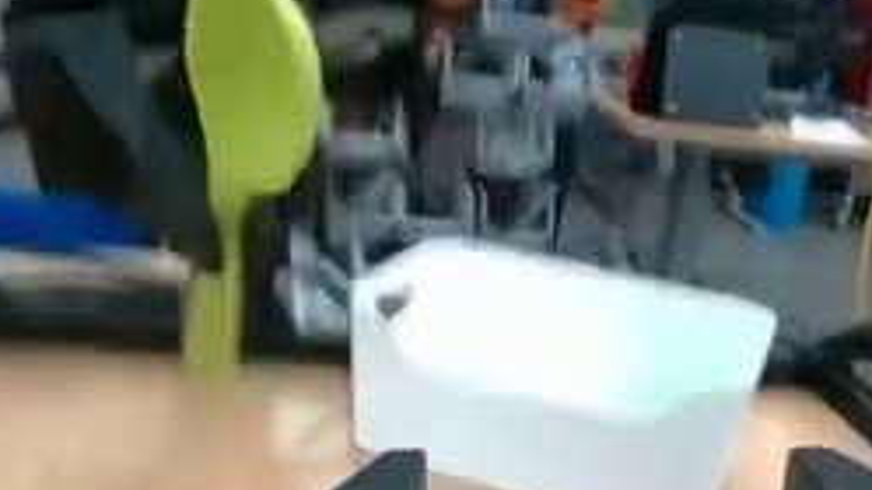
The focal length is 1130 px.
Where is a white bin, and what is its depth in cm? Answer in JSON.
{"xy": [492, 334], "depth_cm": 63.8}
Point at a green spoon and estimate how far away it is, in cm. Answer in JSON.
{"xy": [250, 43], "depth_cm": 25.0}
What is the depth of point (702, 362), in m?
0.599
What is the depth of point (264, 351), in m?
0.653
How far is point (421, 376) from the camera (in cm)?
52.2
